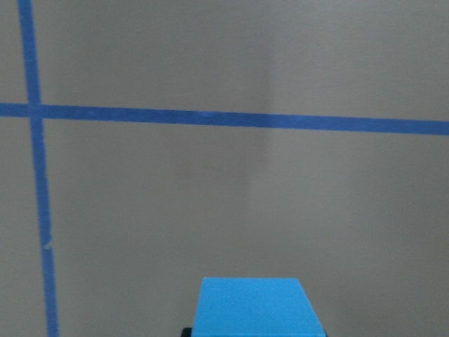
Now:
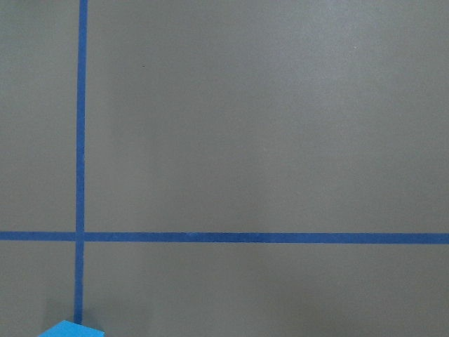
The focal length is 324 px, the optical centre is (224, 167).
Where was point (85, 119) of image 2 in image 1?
out of view
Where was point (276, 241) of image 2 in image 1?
[328, 128]
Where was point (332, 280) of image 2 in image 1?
[396, 182]
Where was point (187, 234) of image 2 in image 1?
[201, 113]
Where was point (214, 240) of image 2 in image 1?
[240, 123]
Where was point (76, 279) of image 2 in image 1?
[36, 172]
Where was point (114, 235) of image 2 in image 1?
[89, 111]
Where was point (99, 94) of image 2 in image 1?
out of view
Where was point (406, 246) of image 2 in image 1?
out of view
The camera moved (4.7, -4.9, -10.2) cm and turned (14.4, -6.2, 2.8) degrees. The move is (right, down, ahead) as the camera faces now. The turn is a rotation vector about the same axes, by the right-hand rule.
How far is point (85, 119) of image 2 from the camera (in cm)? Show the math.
In image 1: out of view, so can't triangulate
Depth by eye ≈ 36.5 cm
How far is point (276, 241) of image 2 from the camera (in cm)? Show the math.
In image 1: (328, 128)
Lens distortion: small
Without the rotation = (328, 128) rotated by (-14.4, 6.2, -2.8) degrees = (368, 204)
Shift in x = 368 - 276 = 92 px
Pixels from centre = 368 - 224 = 144 px
Depth = (focal length * move right - pixels from centre * move ahead) / shift = (324 * 4.7 - 144 * (-10.2)) / 92 = (1522.8 - (-1468.8)) / 92 = 2991.6 / 92 = 32.5 cm
